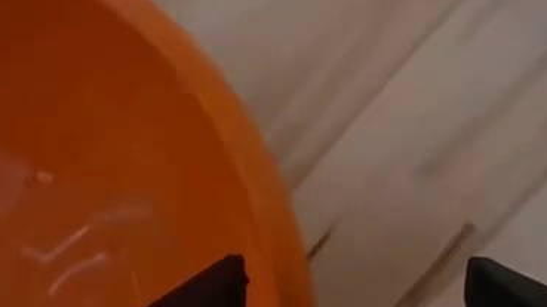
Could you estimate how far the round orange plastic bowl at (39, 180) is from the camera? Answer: 19 cm
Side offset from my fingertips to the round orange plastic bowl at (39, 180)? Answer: 12 cm to the left
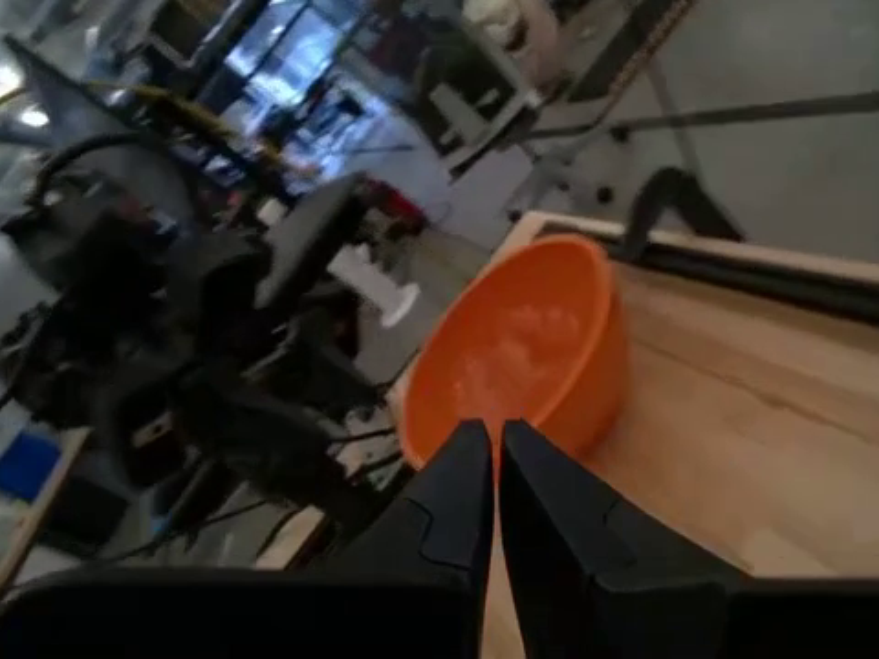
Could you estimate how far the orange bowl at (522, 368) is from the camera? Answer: 52 cm
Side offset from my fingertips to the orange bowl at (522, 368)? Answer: 6 cm to the right
